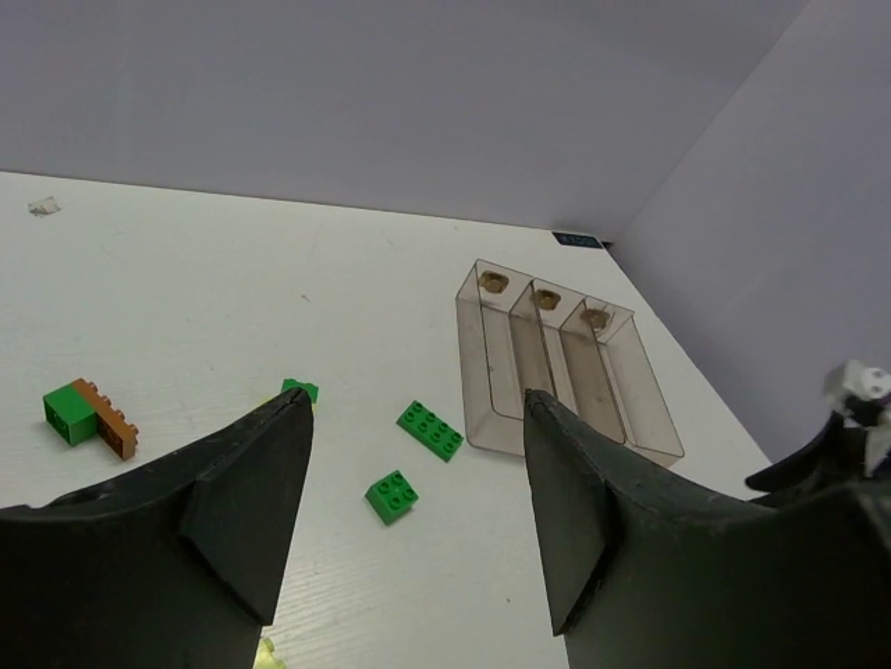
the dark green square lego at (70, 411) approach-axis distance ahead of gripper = 123 millimetres
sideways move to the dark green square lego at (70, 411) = left: 258 millimetres
